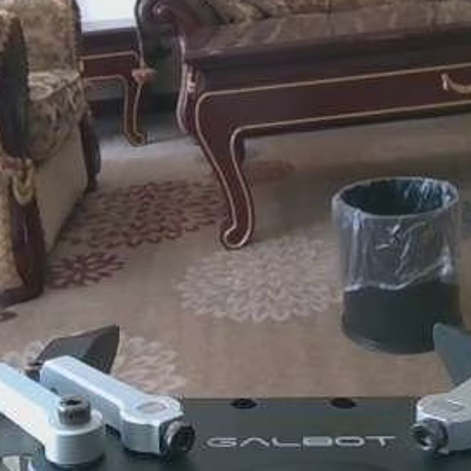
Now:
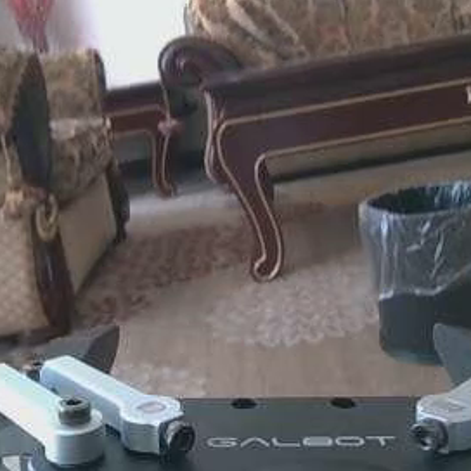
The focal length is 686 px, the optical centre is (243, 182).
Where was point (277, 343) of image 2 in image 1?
[246, 318]
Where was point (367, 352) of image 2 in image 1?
[330, 334]
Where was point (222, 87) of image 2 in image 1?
[201, 60]
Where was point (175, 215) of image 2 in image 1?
[145, 165]
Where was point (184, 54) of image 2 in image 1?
[161, 2]
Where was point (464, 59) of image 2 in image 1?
[442, 47]
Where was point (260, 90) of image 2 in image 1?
[241, 65]
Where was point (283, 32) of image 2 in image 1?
out of view
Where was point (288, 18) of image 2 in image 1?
out of view
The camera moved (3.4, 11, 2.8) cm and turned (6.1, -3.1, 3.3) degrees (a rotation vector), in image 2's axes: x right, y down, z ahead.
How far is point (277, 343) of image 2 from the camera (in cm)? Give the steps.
Match in image 1: (246, 318)
Lens distortion: small
Without the rotation = (246, 318) rotated by (-6.1, 3.1, -3.3) degrees = (294, 395)
Parallax in y = 395 - 343 = 52 px
Pixels from centre = 395 - 182 = 213 px
Depth = (focal length · move down - pixels from centre · move ahead) / parallax = (686 · 11 - 213 · 2.8) / 52 = (7546 - 596.4) / 52 = 6949.6 / 52 = 133.6 cm
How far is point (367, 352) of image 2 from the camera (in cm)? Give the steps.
Match in image 1: (330, 334)
Lens distortion: small
Without the rotation = (330, 334) rotated by (-6.1, 3.1, -3.3) degrees = (382, 408)
Parallax in y = 408 - 352 = 56 px
Pixels from centre = 408 - 182 = 226 px
Depth = (focal length · move down - pixels from centre · move ahead) / parallax = (686 · 11 - 226 · 2.8) / 56 = (7546 - 632.8) / 56 = 6913.2 / 56 = 123.5 cm
